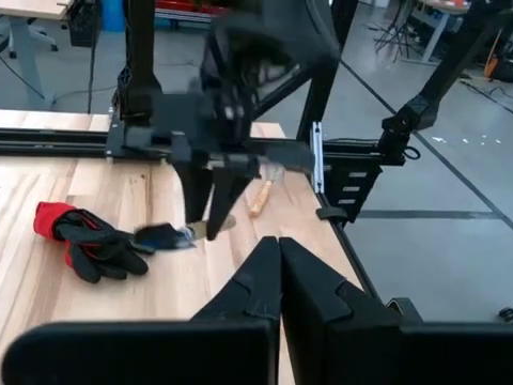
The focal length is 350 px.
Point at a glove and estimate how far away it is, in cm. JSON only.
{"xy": [103, 249], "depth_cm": 47.7}
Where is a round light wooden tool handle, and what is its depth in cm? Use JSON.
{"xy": [262, 198], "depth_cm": 66.3}
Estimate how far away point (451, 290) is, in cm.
171.8
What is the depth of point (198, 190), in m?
0.330
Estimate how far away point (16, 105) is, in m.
2.435
